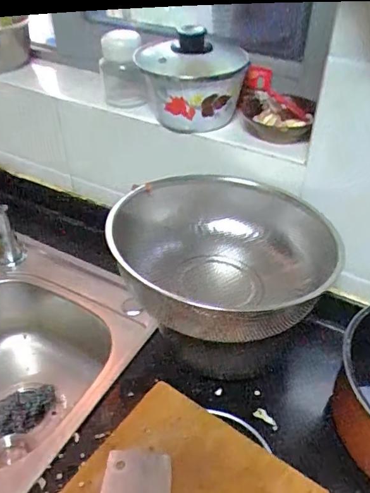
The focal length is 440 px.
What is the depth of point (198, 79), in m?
0.625
